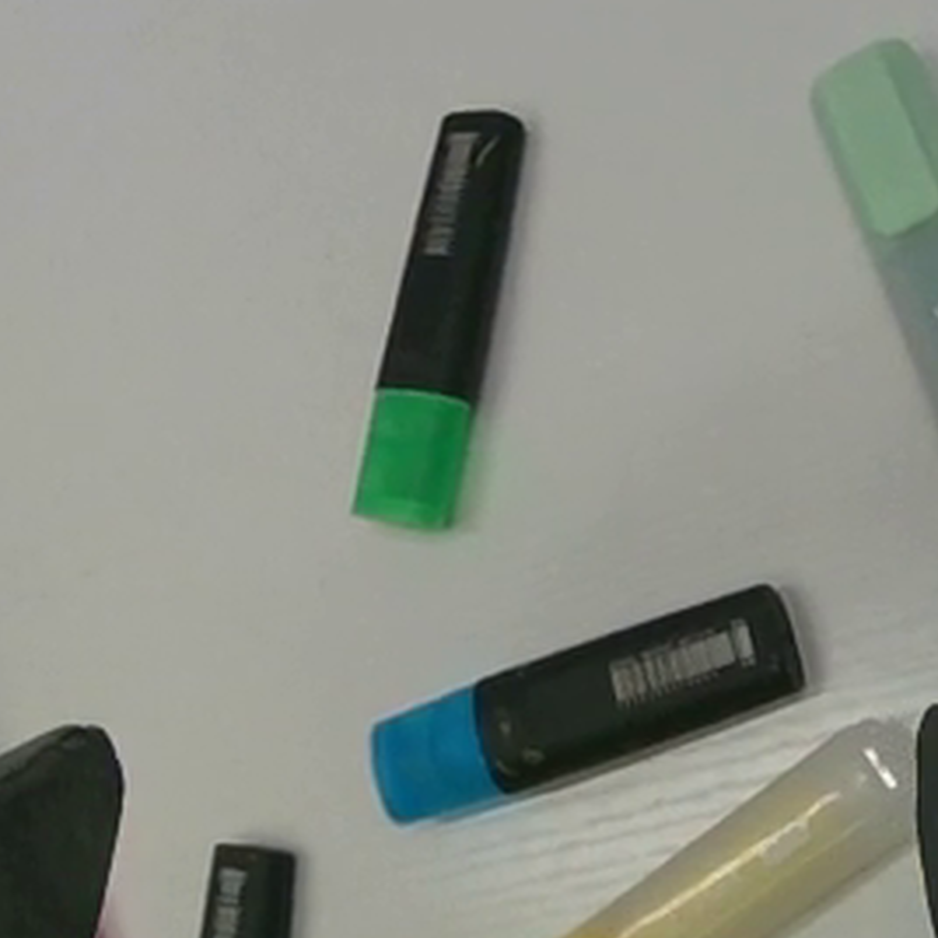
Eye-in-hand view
would the green cap at x=418, y=432 be more than 1 cm across
(Y/N) Answer: Y
Which of the pastel yellow pen at x=827, y=824 or the blue cap at x=432, y=771 is the shorter distance from the camera? Answer: The pastel yellow pen
How far into the scene is the green cap at x=418, y=432, counting from the camera? Answer: About 33.5 cm
